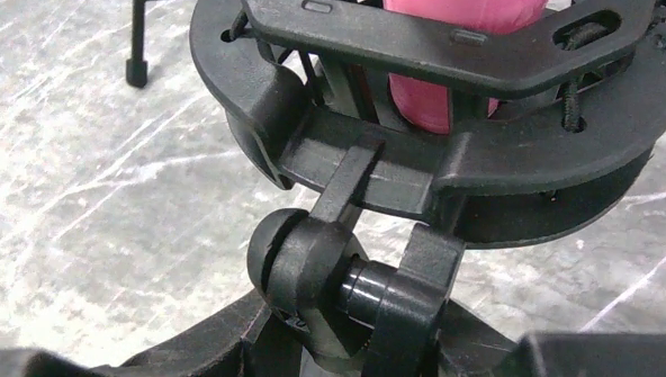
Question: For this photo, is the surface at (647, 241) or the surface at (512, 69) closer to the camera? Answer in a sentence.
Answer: The surface at (512, 69) is nearer the lens.

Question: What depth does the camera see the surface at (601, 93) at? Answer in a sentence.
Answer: The camera is 93 mm from the surface at (601, 93).

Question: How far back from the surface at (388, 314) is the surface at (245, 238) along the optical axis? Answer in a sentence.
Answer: The surface at (245, 238) sits 222 mm further back.

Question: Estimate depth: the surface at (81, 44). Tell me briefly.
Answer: 451 mm.

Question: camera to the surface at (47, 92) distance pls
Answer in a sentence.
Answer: I'd say 432 mm.

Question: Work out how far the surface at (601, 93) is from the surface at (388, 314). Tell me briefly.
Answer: Somewhere around 60 mm.

